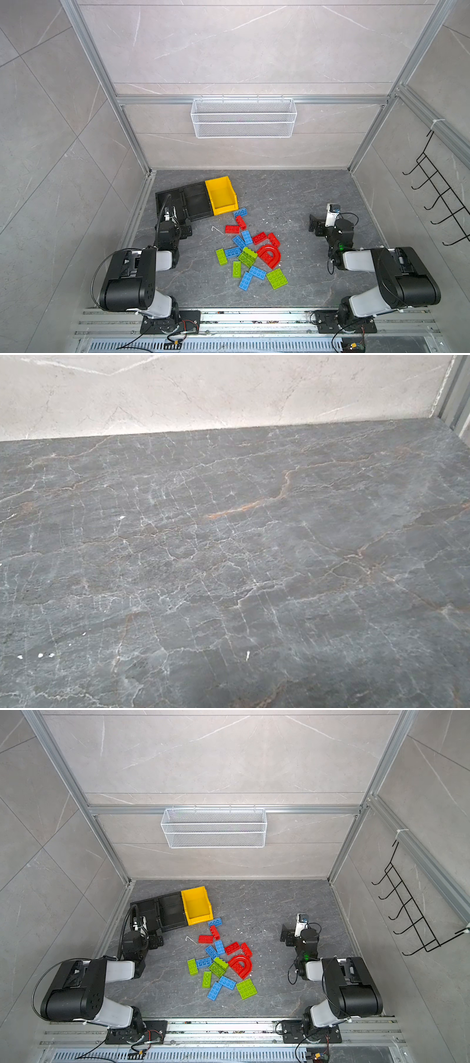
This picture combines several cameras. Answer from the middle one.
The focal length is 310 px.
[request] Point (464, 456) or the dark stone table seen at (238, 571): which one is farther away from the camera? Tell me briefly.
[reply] point (464, 456)
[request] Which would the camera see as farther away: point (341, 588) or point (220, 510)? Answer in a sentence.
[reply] The farther one is point (220, 510).
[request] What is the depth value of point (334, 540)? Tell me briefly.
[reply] About 26 centimeters from the camera.
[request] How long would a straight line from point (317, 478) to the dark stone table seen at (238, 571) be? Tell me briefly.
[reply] Best guess: 14 centimeters.
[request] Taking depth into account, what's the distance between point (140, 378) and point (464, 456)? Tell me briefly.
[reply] roughly 39 centimeters
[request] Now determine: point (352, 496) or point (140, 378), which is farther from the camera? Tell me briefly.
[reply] Probably point (140, 378).
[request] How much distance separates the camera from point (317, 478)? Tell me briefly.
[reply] Close to 32 centimeters.
